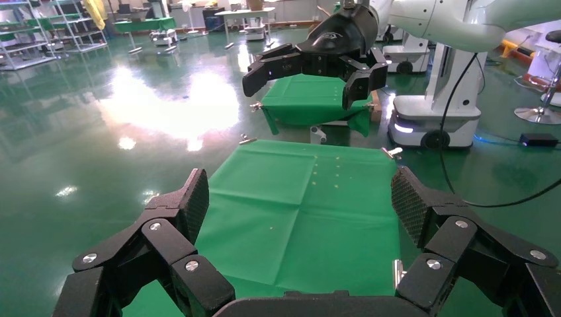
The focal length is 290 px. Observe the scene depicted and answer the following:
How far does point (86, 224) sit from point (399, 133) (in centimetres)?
199.6

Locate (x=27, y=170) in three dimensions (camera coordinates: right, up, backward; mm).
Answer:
(-1848, -63, -2077)

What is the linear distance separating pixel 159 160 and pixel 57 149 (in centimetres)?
89.7

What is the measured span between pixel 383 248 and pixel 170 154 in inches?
76.51

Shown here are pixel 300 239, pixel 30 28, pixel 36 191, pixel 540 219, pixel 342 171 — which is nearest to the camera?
pixel 300 239

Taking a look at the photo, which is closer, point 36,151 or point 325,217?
point 325,217

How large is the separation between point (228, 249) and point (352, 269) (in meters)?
0.294

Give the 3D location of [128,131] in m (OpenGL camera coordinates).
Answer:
(-1.374, 0.278, -2.569)

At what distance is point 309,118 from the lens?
1510mm

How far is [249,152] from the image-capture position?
1.055 m

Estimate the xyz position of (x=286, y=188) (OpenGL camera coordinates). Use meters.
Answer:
(0.017, -0.082, -0.888)

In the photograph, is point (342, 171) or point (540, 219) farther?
point (540, 219)

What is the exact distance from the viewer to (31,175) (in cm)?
202.7

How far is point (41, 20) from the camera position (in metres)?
5.000

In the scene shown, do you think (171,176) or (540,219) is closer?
(540,219)

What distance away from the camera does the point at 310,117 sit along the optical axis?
1.510 metres

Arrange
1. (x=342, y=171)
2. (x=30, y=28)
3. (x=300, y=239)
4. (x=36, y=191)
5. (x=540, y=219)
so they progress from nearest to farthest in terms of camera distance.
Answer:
(x=300, y=239)
(x=342, y=171)
(x=540, y=219)
(x=36, y=191)
(x=30, y=28)

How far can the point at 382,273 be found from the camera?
0.648 meters

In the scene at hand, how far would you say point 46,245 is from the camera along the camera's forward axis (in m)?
1.516

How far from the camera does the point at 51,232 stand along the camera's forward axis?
1591 millimetres

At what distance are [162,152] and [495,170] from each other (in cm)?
232.4

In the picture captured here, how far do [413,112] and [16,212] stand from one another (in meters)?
2.489

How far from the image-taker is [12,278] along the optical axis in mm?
1353
